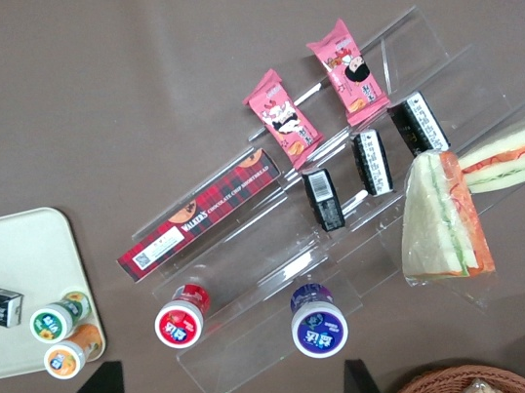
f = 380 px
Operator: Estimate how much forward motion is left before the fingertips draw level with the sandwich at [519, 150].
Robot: Roughly 0.225 m.
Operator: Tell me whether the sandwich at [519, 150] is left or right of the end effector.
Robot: Right, I think.
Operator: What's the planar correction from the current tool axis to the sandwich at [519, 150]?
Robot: Go 0.261 m right and 0.108 m up.
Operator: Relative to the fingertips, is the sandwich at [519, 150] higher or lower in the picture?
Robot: The sandwich at [519, 150] is higher in the picture.
